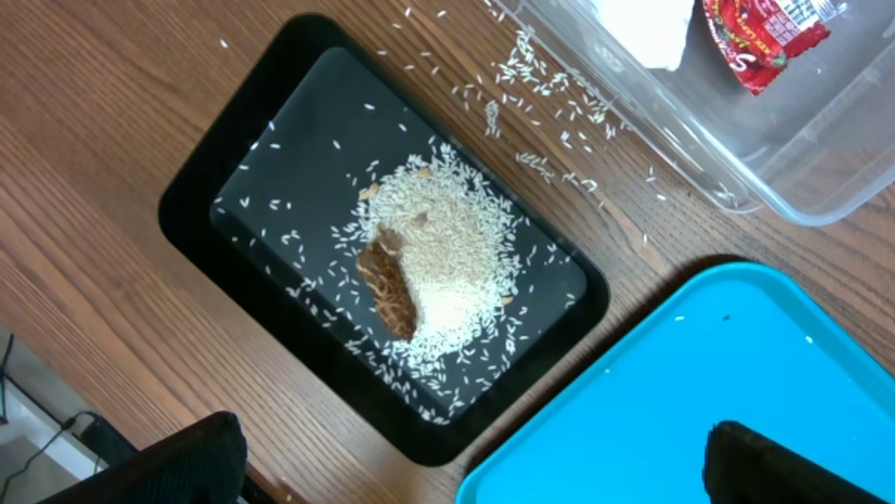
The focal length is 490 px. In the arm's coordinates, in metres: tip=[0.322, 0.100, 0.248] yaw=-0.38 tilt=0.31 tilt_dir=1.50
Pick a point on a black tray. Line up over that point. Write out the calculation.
Black tray: at (302, 91)
Spot straight below the gripper: (510, 260)
Gap right in the picture: about -0.146 m
Gap up in the picture: about 0.115 m
Picture right, in the arm's axes = (cos(yaw), sin(yaw)) = (cos(-0.38), sin(-0.38)) = (0.929, -0.371)
Picture up, in the arm's axes = (-sin(yaw), cos(yaw)) = (0.371, 0.929)
Move = gap right * picture right + gap up * picture up = -0.146 * (0.929, -0.371) + 0.115 * (0.371, 0.929) = (-0.093, 0.161) m
Goal = tip + move = (0.322, 0.100) + (-0.093, 0.161) = (0.229, 0.261) m
Distance to move = sqrt((-0.093)^2 + 0.161^2) = 0.186 m
Lined up already (within 0.02 m)? 0.186 >= 0.02, so no
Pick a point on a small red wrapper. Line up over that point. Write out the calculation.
Small red wrapper: at (764, 30)
Spot straight below the gripper: (510, 260)
Gap right in the picture: about 0.147 m
Gap up in the picture: about 0.143 m
Picture right, in the arm's axes = (cos(yaw), sin(yaw)) = (cos(-0.38), sin(-0.38)) = (0.929, -0.371)
Picture up, in the arm's axes = (-sin(yaw), cos(yaw)) = (0.371, 0.929)
Move = gap right * picture right + gap up * picture up = 0.147 * (0.929, -0.371) + 0.143 * (0.371, 0.929) = (0.190, 0.078) m
Goal = tip + move = (0.322, 0.100) + (0.190, 0.078) = (0.512, 0.178) m
Distance to move = sqrt(0.190^2 + 0.078^2) = 0.205 m
Lined up already (within 0.02 m)? 0.205 >= 0.02, so no
